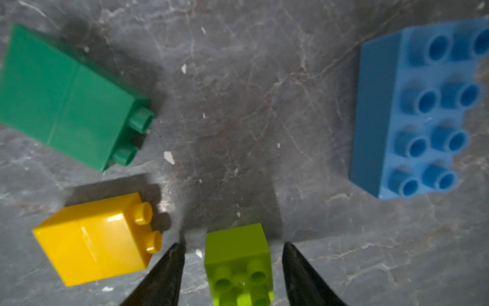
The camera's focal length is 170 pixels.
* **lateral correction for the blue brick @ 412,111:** right
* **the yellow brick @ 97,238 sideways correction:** 2.4 in left
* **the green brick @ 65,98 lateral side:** left
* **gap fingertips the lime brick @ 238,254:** 0.6 in
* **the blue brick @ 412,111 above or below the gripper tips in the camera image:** above
